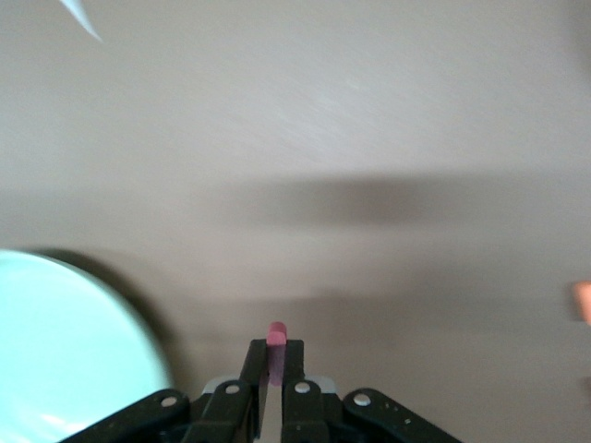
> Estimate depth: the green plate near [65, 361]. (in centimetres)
26.0 cm
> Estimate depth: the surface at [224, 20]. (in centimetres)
20.5 cm
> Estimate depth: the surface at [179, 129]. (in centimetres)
22.1 cm
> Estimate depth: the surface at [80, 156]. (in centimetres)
23.4 cm
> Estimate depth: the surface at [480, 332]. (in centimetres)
22.0 cm
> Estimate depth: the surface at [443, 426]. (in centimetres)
23.6 cm
